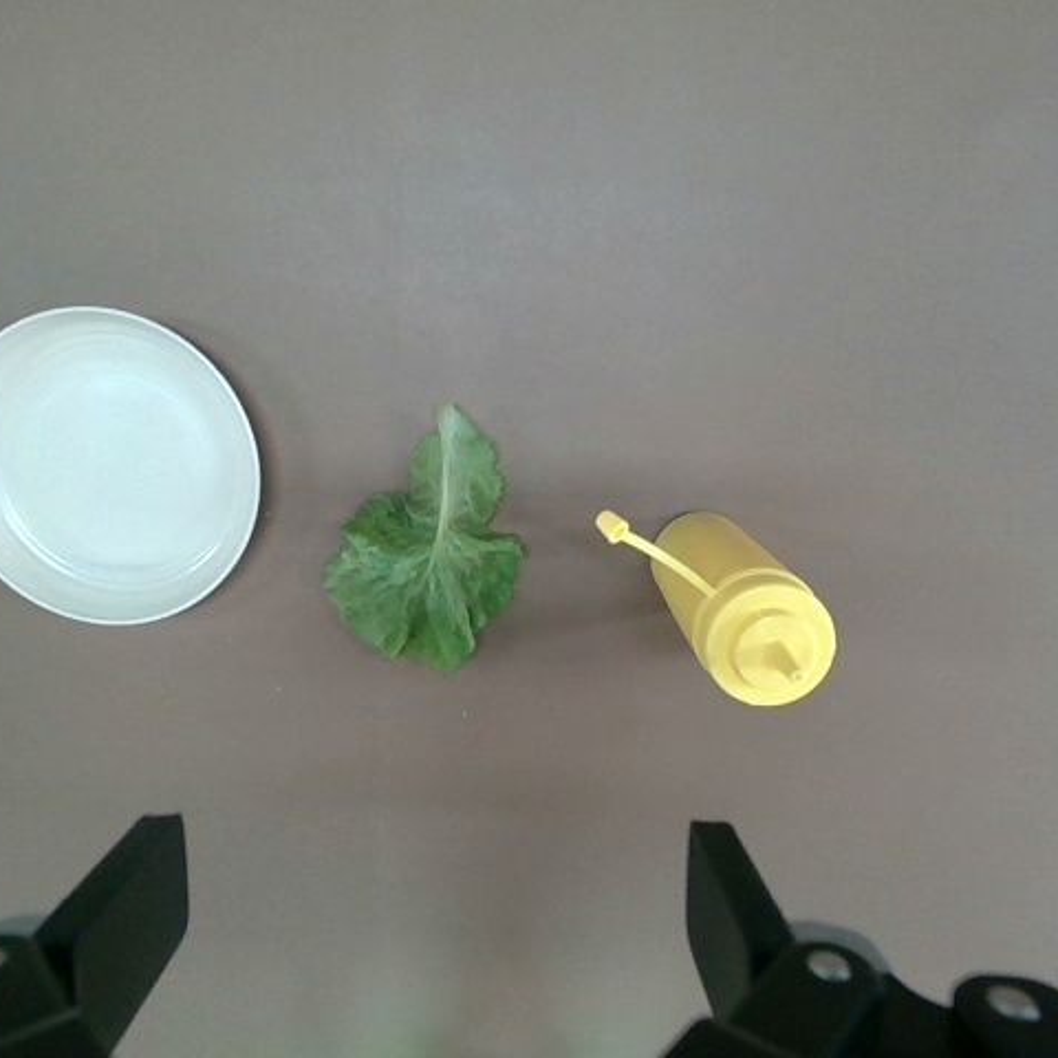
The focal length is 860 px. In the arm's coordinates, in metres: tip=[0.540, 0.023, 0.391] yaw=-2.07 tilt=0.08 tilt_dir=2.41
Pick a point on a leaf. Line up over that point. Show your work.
Leaf: pixel (419, 574)
Going straight down, the gripper lands at: (489, 508)
Error right in the image ≈ -0.045 m
Error up in the image ≈ -0.041 m
Image right, in the arm's axes = (cos(yaw), sin(yaw)) = (cos(-2.07), sin(-2.07)) = (-0.479, -0.878)
Image up, in the arm's axes = (-sin(yaw), cos(yaw)) = (0.878, -0.479)
Move = error right · image right + error up · image up = -0.045 · (-0.479, -0.878) + (-0.041) · (0.878, -0.479) = (-0.014, 0.059) m
Target = tip + move = (0.540, 0.023) + (-0.014, 0.059) = (0.526, 0.082) m
Length of the move = √((-0.014)² + 0.059²) = 0.061 m
Lined up before the move (within 0.02 m)? 0.061 ≥ 0.02, so no
